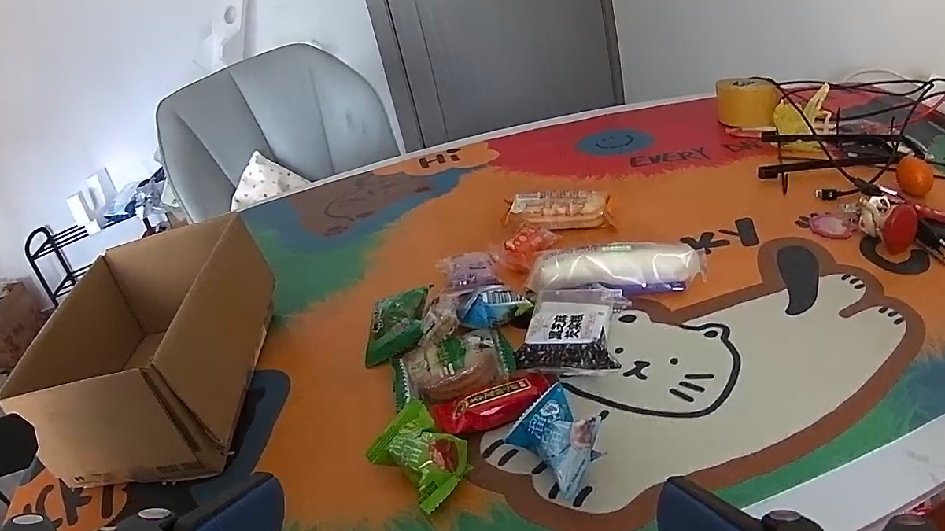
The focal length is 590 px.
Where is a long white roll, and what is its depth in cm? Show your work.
Pixel: (616, 268)
Opposite edges: (532, 268), (703, 268)
Size in pixels = 703 - 532 = 171 px
True size ≈ 12.5 cm
Depth = focal length * true size / size in pixels = 590 * 12.5 / 171 = 43.1 cm
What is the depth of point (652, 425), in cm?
32.4
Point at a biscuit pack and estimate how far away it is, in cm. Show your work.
Pixel: (561, 209)
Opposite edges: (508, 210), (607, 210)
Size in pixels = 607 - 508 = 99 px
True size ≈ 8.7 cm
Depth = focal length * true size / size in pixels = 590 * 8.7 / 99 = 51.8 cm
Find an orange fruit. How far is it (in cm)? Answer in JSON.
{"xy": [915, 176], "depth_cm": 43.6}
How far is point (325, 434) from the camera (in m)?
0.376
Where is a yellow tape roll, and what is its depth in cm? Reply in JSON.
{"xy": [746, 99], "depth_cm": 61.9}
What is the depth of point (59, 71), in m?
1.705
